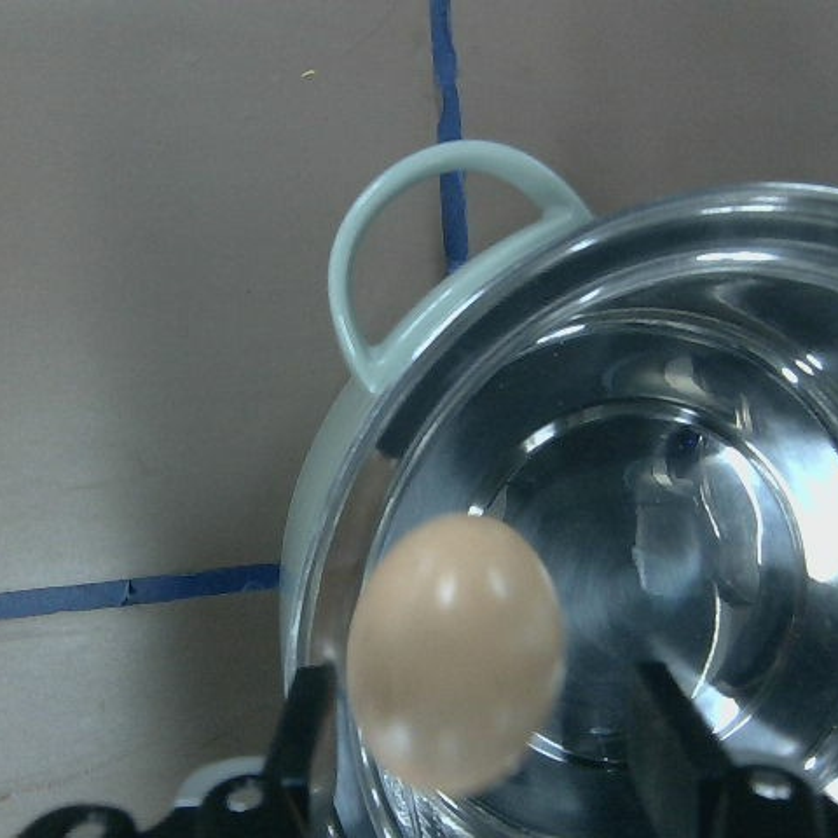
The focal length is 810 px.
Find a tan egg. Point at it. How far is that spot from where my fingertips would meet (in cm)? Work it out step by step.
Where the fingertips would meet: at (479, 712), depth ≈ 16.0 cm
Tan egg: at (456, 629), depth ≈ 21.5 cm
Ahead = object depth − fingertip depth = 21.5 − 16.0 = 5.5 cm
Right of the fingertips ≈ -0.2 cm
Down from the fingertips ≈ -0.2 cm
Distance = √(ahead² + right² + down²) = √(5.5² + (-0.2)² + (-0.2)²) = 5.5 cm
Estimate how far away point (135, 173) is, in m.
0.326
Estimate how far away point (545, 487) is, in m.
0.299
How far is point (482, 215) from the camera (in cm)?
34.4
